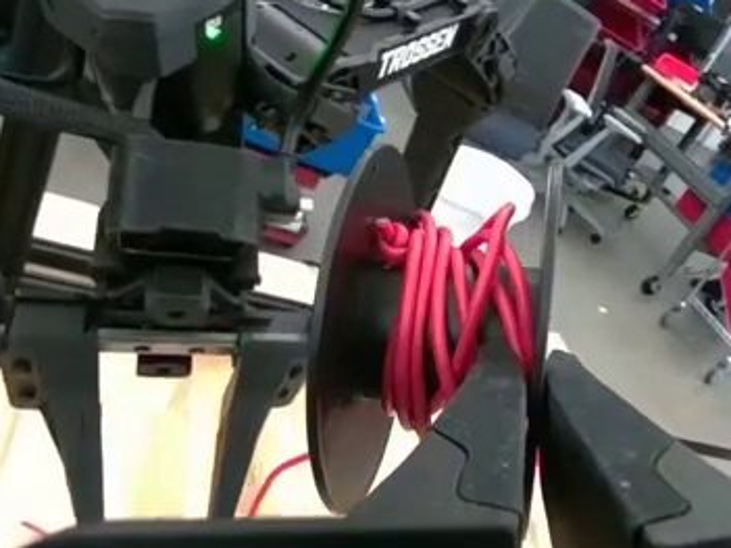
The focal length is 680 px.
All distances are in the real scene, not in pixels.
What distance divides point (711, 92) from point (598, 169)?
78.8 centimetres

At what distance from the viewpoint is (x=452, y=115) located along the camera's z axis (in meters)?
0.584

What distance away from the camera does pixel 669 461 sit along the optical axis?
6.4 centimetres

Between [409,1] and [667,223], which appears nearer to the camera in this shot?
[409,1]

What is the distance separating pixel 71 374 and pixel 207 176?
3.23 inches

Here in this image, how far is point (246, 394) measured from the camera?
0.266 meters

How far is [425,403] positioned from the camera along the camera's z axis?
11.7 cm

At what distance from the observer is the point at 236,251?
0.257 meters

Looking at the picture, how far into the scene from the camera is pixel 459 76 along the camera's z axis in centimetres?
55.2

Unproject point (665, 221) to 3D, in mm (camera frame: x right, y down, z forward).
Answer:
(2240, -389, 4754)

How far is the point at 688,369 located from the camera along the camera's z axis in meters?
3.047

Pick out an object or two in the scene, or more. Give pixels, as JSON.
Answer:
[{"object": "black cord-wound spool", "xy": [421, 309]}]

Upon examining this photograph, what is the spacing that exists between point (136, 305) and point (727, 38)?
5.376 meters

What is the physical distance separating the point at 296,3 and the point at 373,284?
29.2cm

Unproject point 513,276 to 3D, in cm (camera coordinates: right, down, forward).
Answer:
(2.5, 0.0, 11.1)

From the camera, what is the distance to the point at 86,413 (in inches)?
9.74

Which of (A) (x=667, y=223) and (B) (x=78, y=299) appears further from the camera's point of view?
(A) (x=667, y=223)

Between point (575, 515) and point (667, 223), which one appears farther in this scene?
point (667, 223)
